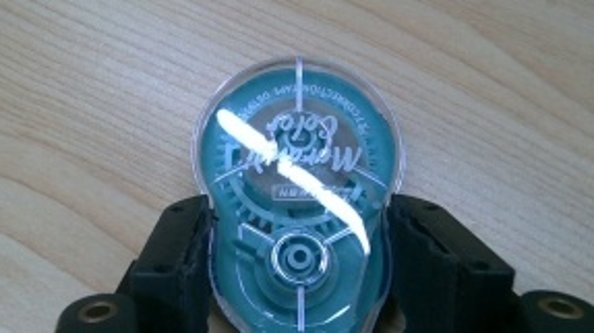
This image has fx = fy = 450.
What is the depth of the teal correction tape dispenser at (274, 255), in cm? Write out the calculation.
Actual size ≈ 3.5 cm
Edge pixels: (212, 265), (383, 238)
Size in the image = √((383 − 212)² + (265 − 238)²) = 173 px
Depth = focal length × actual size ÷ size in the image = 450 × 3.5 ÷ 173 = 9.1 cm
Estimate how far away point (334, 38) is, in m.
0.136
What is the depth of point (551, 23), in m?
0.136
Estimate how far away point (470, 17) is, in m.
0.137
